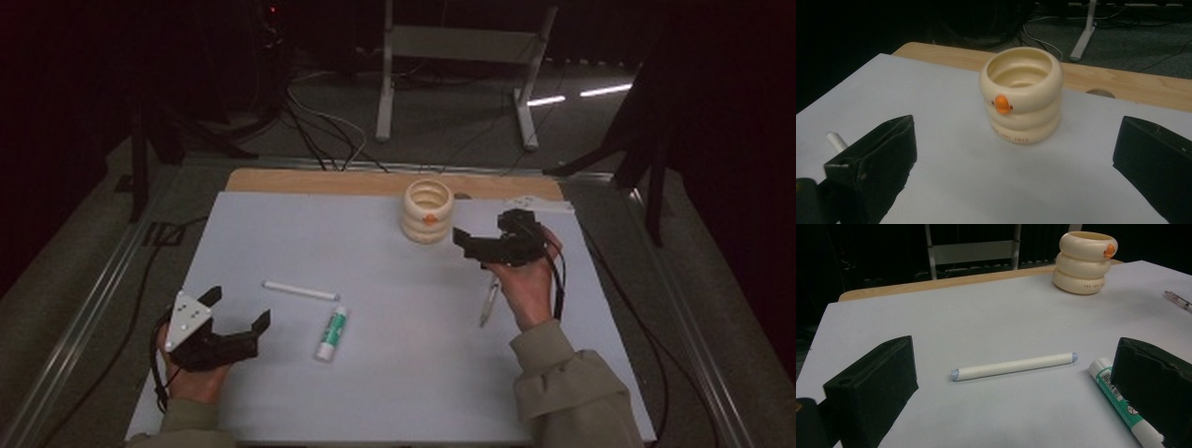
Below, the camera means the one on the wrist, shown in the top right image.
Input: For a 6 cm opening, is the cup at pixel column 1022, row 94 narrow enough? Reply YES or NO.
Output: NO
